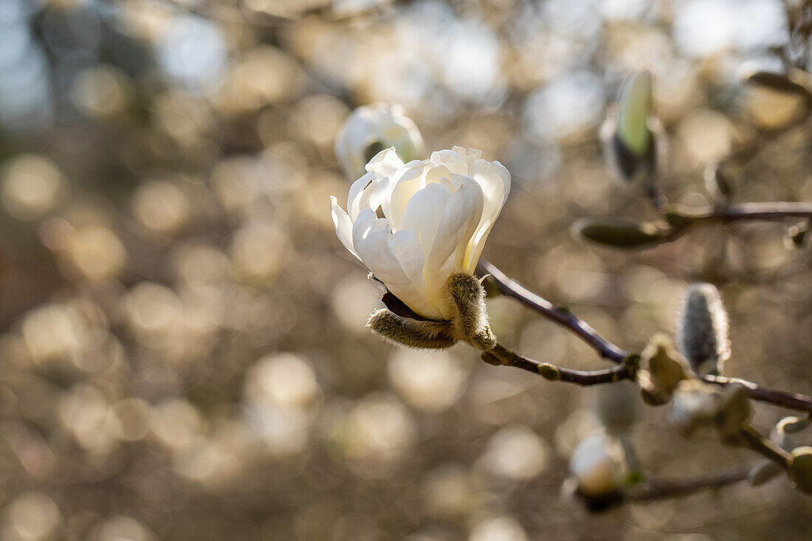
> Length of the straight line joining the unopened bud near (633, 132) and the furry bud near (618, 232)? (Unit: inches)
1.3 inches
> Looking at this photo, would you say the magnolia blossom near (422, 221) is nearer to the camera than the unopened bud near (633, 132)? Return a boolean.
true
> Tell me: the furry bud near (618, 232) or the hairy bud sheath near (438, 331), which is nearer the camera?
the hairy bud sheath
